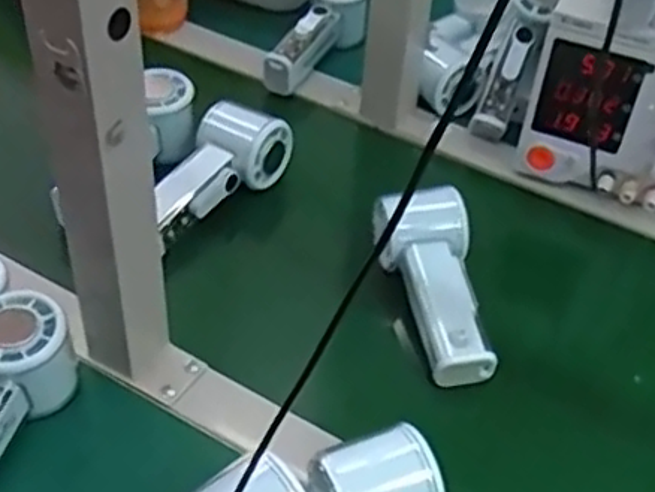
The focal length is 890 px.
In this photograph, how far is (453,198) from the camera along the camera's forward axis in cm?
64.8

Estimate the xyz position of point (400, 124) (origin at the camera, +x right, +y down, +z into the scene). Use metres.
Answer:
(0.066, -0.110, 0.801)

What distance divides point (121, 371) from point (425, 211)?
23.8cm

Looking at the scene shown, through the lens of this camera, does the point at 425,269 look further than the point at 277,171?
No

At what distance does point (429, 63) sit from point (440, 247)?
217mm

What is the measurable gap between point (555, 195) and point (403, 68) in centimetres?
17.2

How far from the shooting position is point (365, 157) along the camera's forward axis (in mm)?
830

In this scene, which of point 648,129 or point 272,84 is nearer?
point 648,129

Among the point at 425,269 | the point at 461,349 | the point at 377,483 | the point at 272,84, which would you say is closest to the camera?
the point at 377,483

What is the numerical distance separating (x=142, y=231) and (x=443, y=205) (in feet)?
0.763

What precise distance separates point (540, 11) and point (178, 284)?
0.393 meters

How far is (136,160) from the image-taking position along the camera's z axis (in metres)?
0.476

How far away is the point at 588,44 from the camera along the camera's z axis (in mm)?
656

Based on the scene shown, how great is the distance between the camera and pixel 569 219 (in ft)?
2.467

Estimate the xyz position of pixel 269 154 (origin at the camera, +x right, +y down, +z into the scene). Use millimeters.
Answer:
(-46, -73, 713)

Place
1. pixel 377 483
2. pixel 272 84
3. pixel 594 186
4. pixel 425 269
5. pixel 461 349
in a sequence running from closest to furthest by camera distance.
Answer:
1. pixel 377 483
2. pixel 461 349
3. pixel 425 269
4. pixel 594 186
5. pixel 272 84

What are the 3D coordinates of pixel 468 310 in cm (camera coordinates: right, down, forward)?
(9.6, 4.4, 60.0)

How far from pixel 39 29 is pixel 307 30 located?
0.466 m

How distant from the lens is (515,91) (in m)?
0.777

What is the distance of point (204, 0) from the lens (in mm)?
942

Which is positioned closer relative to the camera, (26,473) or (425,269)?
(26,473)

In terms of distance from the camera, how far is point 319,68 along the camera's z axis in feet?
2.898

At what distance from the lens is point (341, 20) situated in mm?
873
